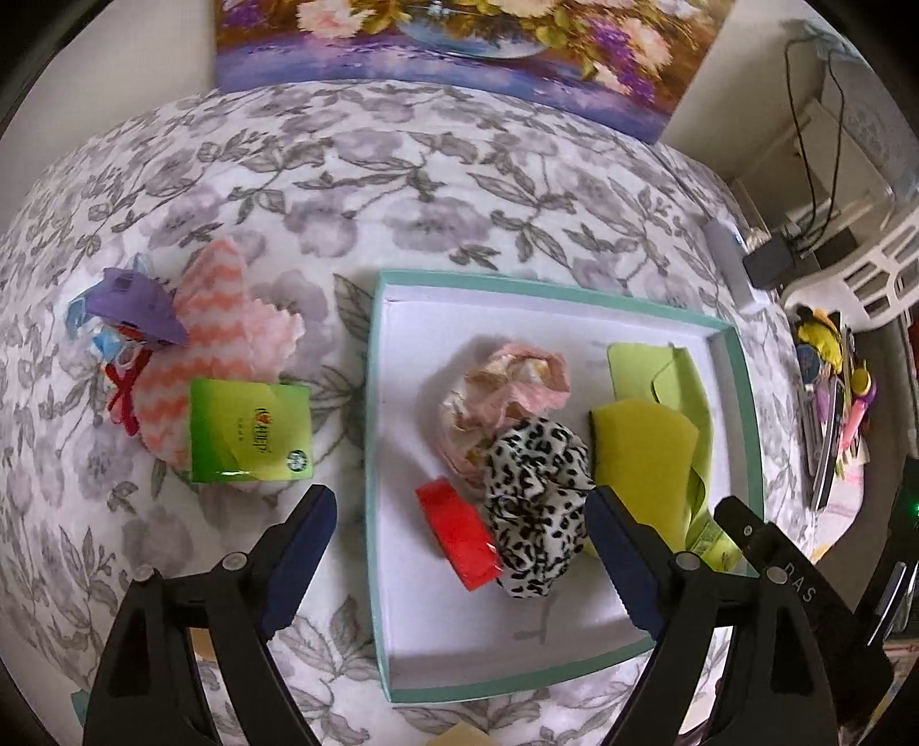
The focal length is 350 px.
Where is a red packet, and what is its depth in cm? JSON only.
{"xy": [459, 532], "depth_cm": 13.2}
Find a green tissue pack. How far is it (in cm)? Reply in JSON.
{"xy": [250, 432], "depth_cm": 14.2}
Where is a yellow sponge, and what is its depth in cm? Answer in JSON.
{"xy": [644, 454], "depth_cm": 18.0}
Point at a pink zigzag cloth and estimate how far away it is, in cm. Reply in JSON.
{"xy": [224, 321], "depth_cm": 15.2}
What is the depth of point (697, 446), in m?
0.21
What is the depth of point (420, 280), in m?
0.19
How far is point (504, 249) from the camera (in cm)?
24.0
